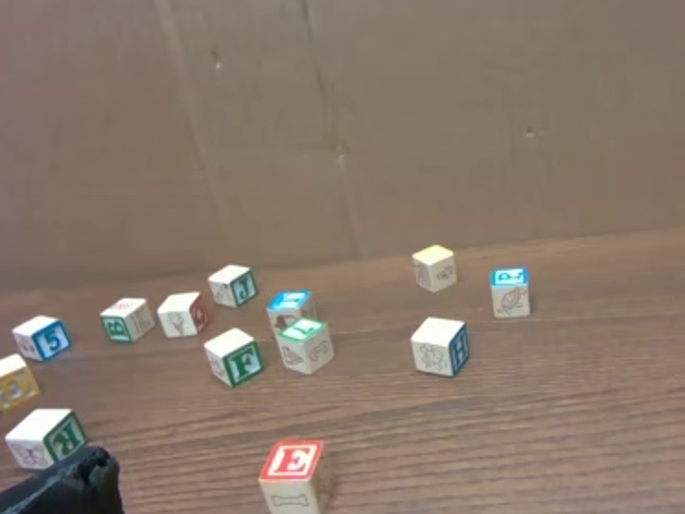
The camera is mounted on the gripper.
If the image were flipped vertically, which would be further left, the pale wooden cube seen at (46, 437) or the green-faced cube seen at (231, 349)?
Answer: The pale wooden cube.
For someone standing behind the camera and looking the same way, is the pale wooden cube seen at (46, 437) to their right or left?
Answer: Left.
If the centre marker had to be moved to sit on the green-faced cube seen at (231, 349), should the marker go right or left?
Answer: Left.
